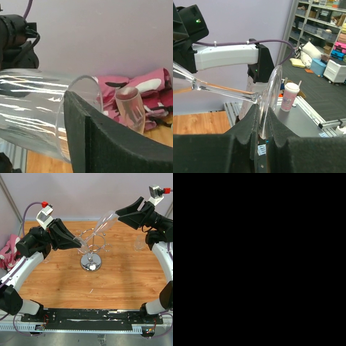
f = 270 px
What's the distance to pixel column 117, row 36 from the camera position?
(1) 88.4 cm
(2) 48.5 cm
1

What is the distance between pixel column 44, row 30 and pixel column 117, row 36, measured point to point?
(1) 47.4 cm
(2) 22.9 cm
2

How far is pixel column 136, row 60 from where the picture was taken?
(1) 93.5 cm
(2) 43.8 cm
1

